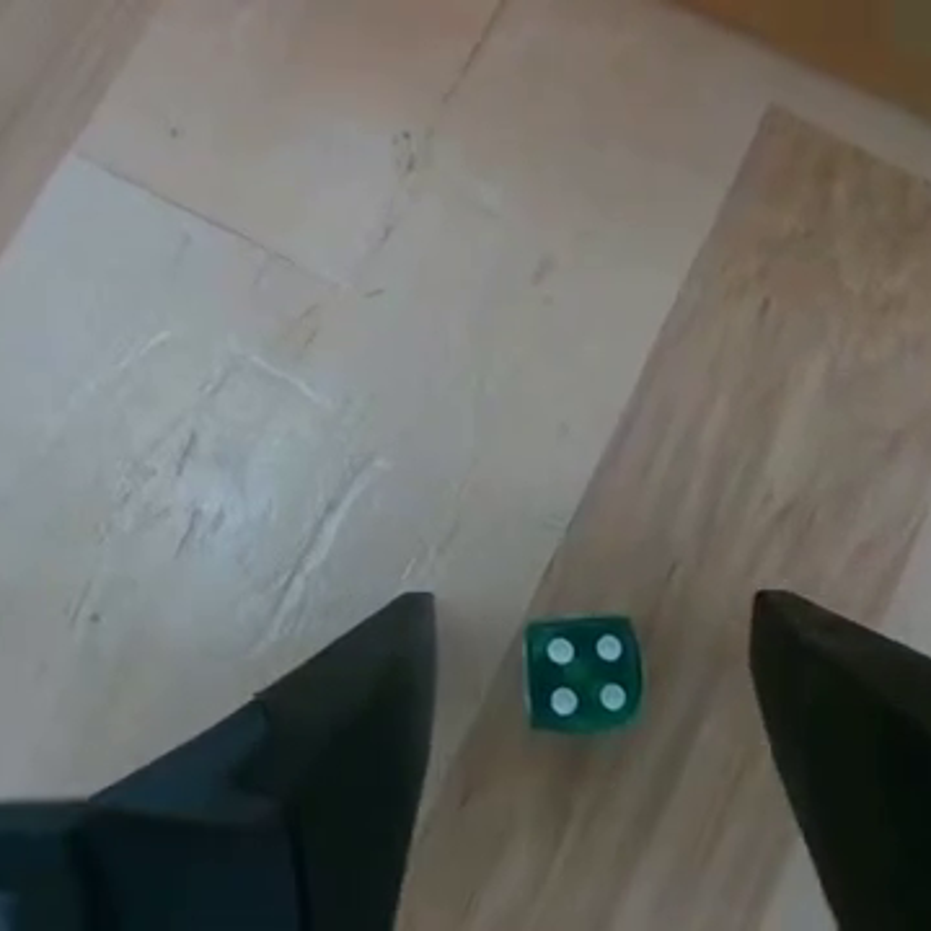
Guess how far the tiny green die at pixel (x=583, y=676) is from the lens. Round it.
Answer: 10 centimeters.
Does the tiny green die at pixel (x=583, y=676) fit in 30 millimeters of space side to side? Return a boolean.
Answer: True
